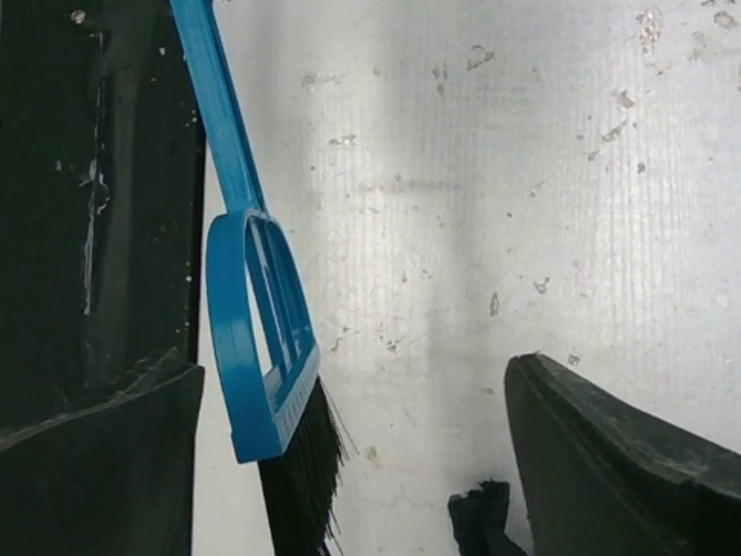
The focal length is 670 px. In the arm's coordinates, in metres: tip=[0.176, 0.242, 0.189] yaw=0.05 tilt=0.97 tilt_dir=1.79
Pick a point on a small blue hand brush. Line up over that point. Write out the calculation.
Small blue hand brush: pixel (279, 406)
Where the gripper would land: (447, 353)
Offset right in the image ≈ -0.008 m
Offset up in the image ≈ -0.007 m
Image right, in the arm's axes = (cos(yaw), sin(yaw)) = (cos(0.05), sin(0.05)) = (0.999, 0.050)
Image up, in the arm's axes = (-sin(yaw), cos(yaw)) = (-0.050, 0.999)
Move = offset right * image right + offset up * image up = -0.008 * (0.999, 0.050) + (-0.007) * (-0.050, 0.999) = (-0.008, -0.007) m
Goal = tip + move = (0.176, 0.242) + (-0.008, -0.007) = (0.168, 0.235) m
Length of the move = sqrt((-0.008)^2 + (-0.007)^2) = 0.011 m
Lined up before moving (within 0.02 m)? 0.011 < 0.02, so yes
